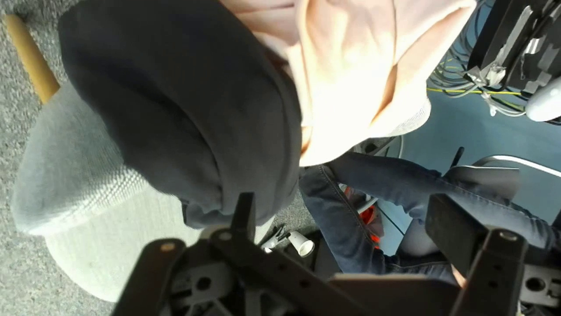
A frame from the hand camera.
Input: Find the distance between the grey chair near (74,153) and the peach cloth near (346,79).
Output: 0.206 m
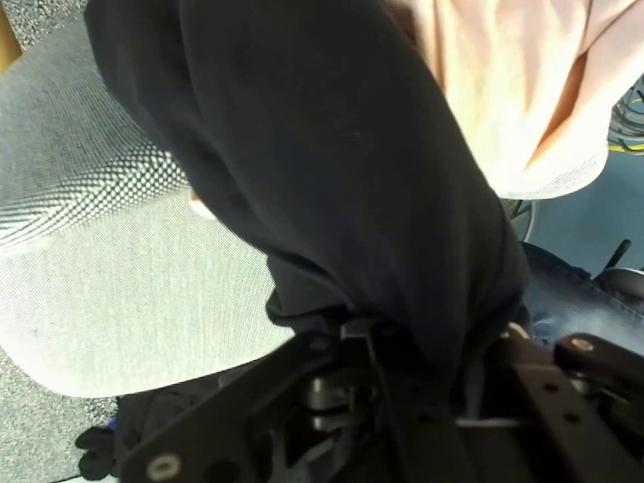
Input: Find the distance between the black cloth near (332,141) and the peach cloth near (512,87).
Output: 0.098 m
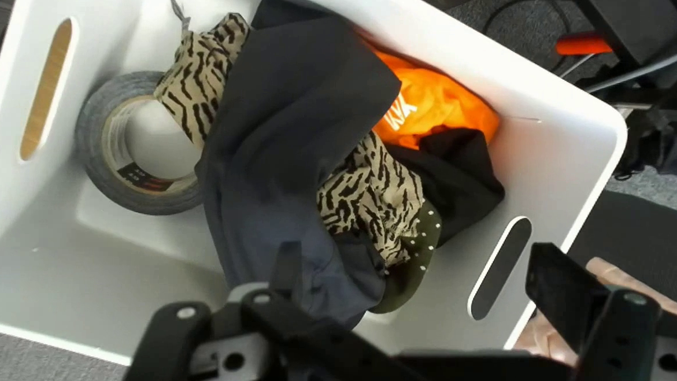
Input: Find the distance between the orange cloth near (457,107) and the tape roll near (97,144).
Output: 0.306 m
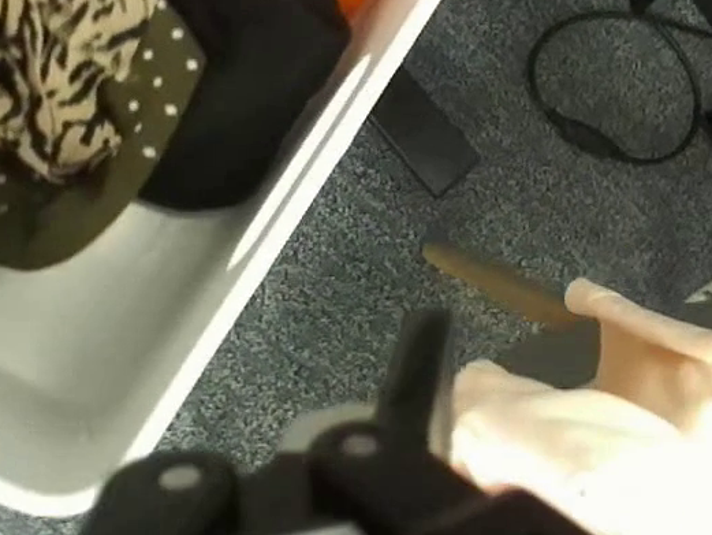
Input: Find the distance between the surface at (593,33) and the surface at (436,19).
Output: 0.215 m
